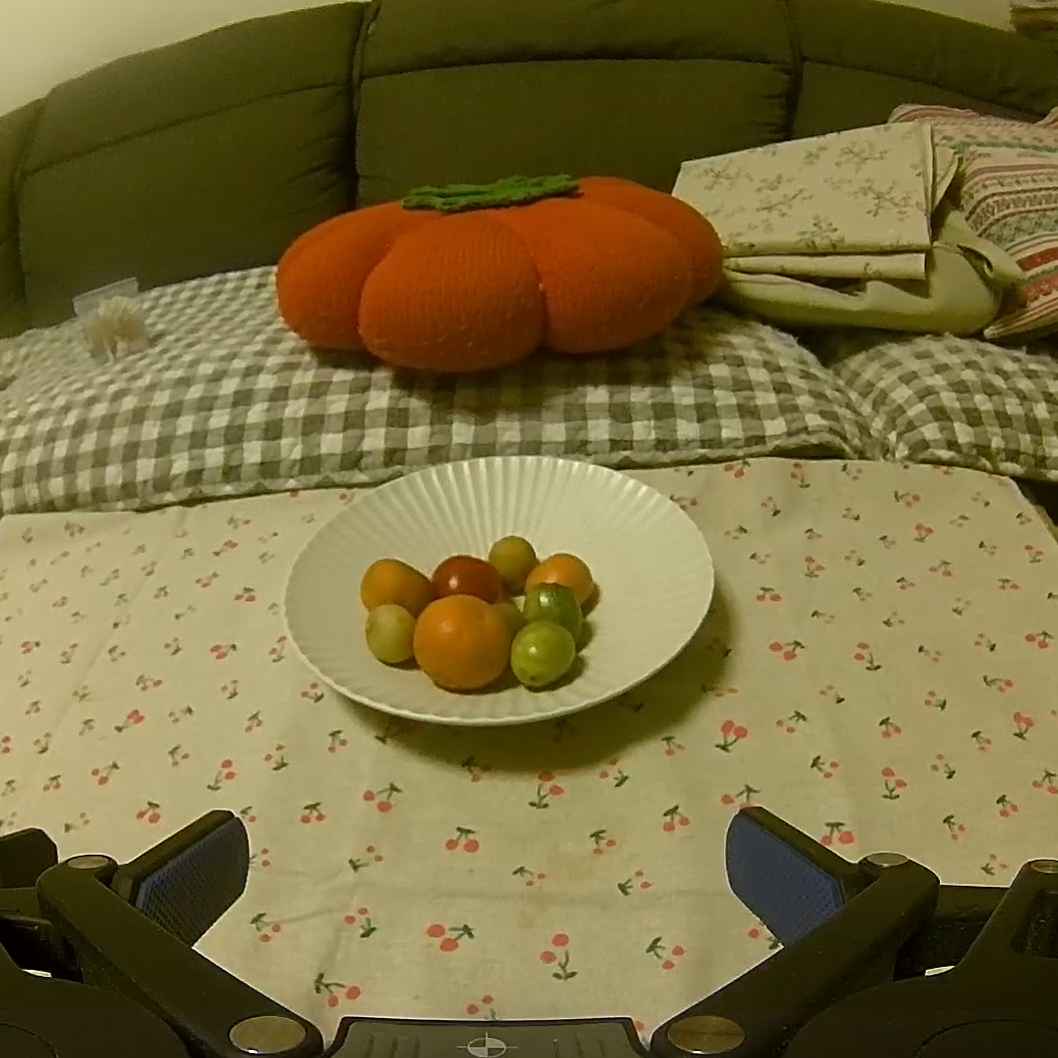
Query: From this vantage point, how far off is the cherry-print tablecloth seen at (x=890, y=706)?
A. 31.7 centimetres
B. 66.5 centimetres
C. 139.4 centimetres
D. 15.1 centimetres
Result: A. 31.7 centimetres
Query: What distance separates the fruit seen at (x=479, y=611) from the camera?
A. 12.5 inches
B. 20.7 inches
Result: A. 12.5 inches
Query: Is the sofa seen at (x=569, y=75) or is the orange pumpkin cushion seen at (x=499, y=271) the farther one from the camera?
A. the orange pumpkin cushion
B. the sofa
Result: B. the sofa
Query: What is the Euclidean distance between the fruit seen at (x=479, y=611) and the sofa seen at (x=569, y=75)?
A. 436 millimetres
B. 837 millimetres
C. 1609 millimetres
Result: B. 837 millimetres
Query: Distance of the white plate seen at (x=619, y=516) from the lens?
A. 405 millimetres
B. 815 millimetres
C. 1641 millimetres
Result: A. 405 millimetres
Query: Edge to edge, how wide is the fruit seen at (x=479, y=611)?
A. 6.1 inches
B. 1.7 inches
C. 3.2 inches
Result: B. 1.7 inches
